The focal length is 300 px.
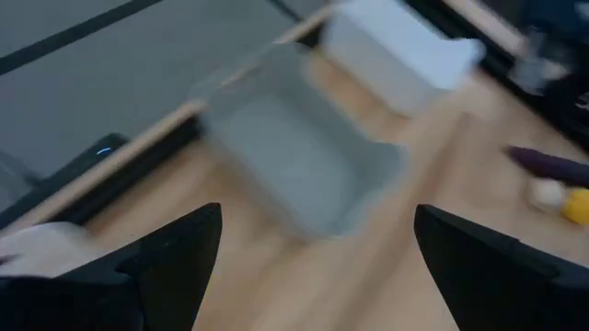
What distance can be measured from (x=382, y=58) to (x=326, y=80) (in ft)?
0.270

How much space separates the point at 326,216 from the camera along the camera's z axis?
34.3cm

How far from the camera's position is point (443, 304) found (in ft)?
1.120

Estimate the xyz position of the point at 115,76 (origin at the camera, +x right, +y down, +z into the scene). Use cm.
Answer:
(-76.0, -38.5, 123.7)

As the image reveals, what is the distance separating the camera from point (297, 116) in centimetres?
38.7

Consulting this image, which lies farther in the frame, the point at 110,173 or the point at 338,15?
the point at 338,15

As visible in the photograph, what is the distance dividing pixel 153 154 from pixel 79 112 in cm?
109.8

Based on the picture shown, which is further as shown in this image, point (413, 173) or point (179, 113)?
point (413, 173)

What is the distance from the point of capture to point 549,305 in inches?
2.29

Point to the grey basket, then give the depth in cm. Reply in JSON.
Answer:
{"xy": [294, 170], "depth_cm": 35.6}

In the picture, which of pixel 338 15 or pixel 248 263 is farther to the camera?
pixel 338 15

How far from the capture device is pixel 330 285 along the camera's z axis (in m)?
0.316

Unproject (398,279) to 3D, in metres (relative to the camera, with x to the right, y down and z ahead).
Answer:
(0.116, 0.126, 0.339)

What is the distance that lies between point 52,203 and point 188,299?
0.877ft

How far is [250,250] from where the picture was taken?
12.14 inches

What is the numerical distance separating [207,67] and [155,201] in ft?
3.996

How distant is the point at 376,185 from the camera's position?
0.329 meters

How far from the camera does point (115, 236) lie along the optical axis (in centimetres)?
27.9
